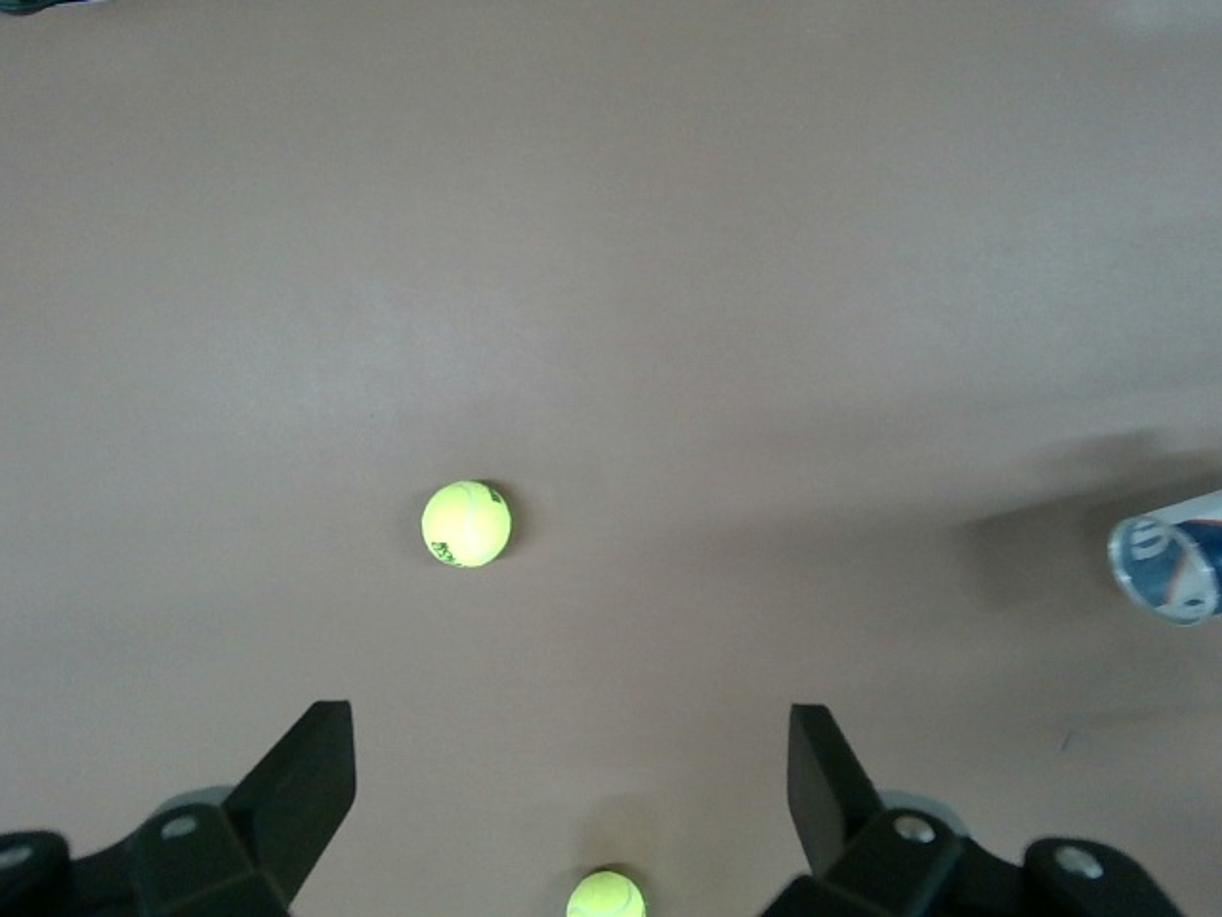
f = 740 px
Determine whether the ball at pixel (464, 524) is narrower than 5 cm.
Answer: Nope
